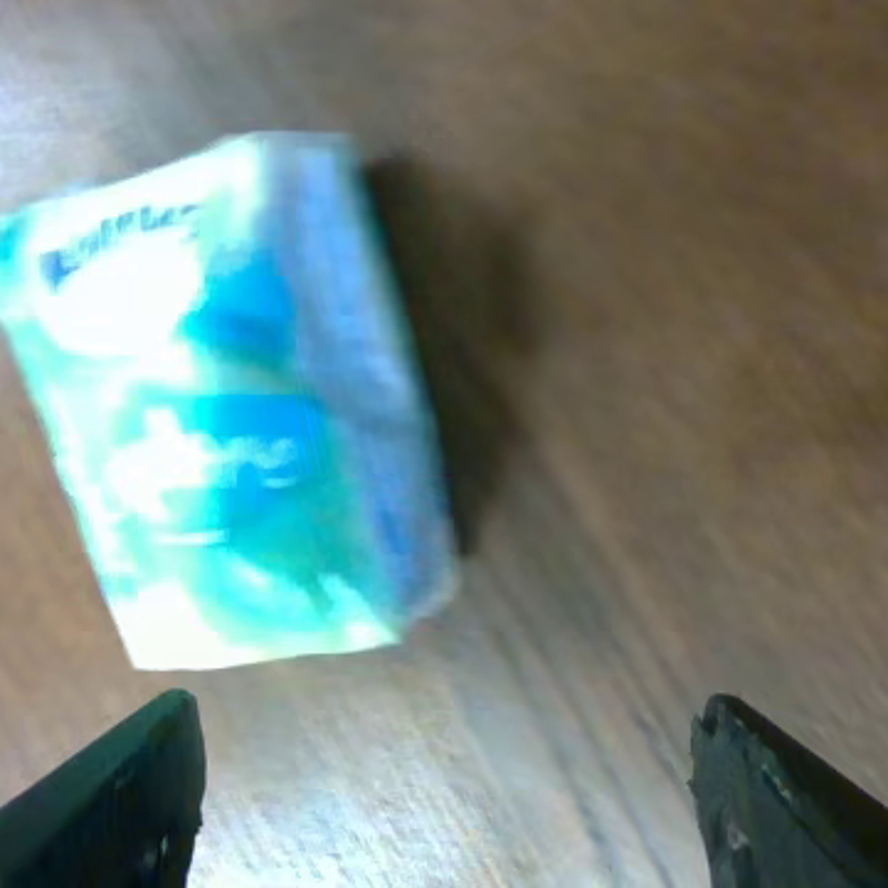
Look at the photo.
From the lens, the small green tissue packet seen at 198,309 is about 0.106 metres away.
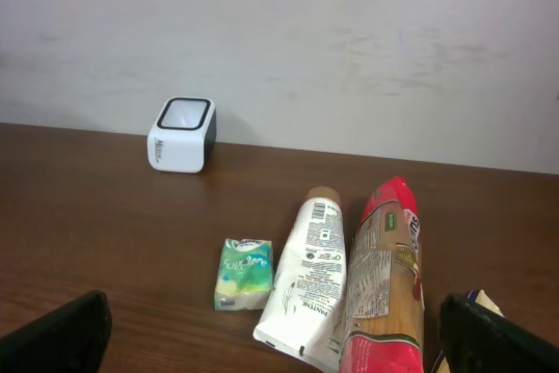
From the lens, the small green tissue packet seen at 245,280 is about 0.298 metres away.
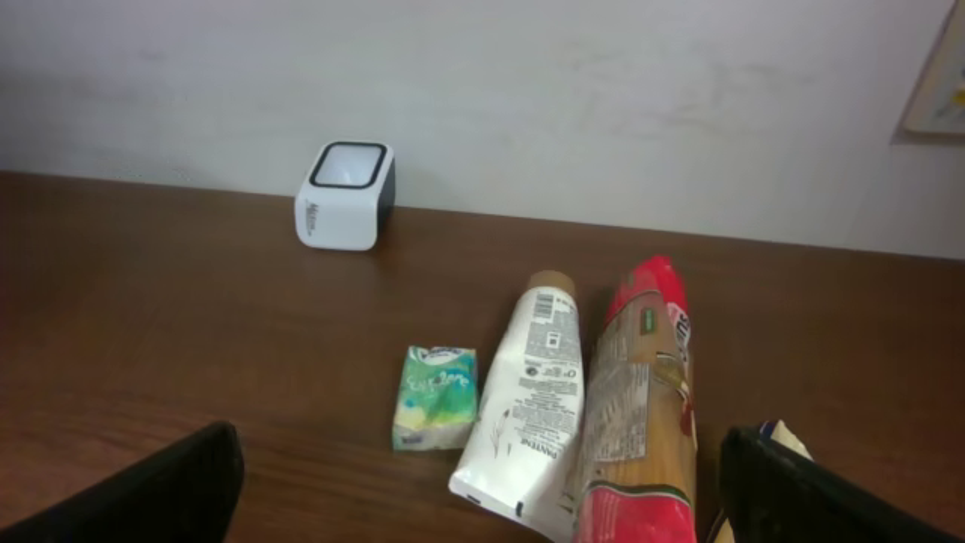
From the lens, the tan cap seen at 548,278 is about 0.396 metres away.
